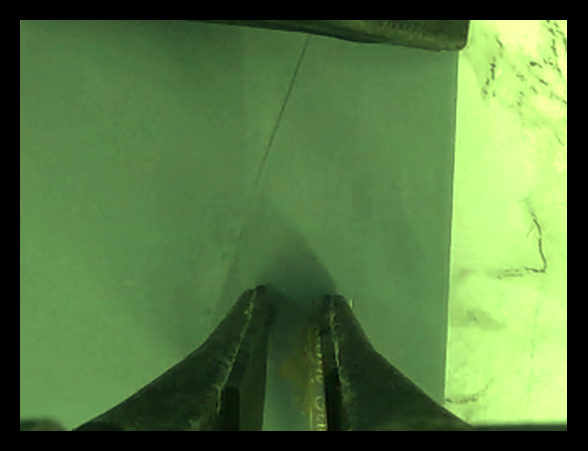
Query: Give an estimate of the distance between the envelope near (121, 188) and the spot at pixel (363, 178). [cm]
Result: about 5.4 cm
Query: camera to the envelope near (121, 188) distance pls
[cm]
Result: about 15.0 cm
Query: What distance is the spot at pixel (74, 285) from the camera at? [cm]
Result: about 15.8 cm
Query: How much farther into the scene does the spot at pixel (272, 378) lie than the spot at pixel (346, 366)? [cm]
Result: about 5.8 cm
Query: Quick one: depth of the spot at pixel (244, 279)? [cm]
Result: about 15.3 cm
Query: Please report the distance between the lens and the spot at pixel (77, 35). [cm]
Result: about 14.1 cm
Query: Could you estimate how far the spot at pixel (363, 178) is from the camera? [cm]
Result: about 14.3 cm
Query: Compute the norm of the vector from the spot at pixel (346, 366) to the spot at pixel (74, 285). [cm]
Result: about 8.4 cm
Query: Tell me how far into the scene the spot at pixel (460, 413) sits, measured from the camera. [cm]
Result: about 15.8 cm
